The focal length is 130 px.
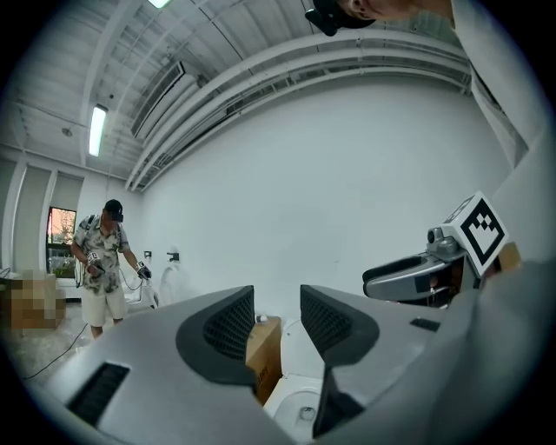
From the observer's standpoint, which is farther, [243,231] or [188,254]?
[188,254]

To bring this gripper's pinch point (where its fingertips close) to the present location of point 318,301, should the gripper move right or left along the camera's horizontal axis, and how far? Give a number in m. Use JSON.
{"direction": "right", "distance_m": 0.021}

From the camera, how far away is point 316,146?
2.870ft

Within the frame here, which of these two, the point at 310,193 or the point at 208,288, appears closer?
the point at 310,193

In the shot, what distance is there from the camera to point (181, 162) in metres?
1.725

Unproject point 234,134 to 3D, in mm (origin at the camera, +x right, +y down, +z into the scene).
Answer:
(-475, -978, 1272)

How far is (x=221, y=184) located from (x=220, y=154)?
40.6 centimetres

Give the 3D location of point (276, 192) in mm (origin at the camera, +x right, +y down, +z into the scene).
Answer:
(0, -215, 952)

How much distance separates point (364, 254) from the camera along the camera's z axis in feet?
2.183

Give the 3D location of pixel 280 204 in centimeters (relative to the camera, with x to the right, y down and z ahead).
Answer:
(2.5, -12.1, 92.5)

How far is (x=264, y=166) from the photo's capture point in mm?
1031

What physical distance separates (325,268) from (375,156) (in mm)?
808

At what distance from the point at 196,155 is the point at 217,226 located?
117.4 centimetres

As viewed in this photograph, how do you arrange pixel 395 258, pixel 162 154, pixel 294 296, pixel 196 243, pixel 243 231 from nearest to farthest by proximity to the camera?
pixel 395 258 → pixel 294 296 → pixel 243 231 → pixel 196 243 → pixel 162 154

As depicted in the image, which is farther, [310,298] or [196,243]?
[196,243]

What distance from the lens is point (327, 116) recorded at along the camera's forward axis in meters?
0.867

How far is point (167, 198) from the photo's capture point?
1.727 meters

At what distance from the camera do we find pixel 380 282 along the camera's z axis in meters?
0.115

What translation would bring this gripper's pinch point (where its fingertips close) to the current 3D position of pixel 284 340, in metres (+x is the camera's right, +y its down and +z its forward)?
(0.033, 0.564, 0.435)

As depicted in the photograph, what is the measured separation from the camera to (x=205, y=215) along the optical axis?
1.244 m

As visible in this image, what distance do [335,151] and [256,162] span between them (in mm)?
641

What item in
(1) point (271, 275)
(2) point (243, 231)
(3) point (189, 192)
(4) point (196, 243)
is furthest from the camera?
(3) point (189, 192)

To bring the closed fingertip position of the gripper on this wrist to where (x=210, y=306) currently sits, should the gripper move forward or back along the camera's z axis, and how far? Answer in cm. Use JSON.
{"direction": "back", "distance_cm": 3.3}

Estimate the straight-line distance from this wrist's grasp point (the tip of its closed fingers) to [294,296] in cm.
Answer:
81.6

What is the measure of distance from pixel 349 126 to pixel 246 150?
0.915 metres

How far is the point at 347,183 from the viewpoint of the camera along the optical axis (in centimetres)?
75.7

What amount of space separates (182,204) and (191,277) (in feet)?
2.992
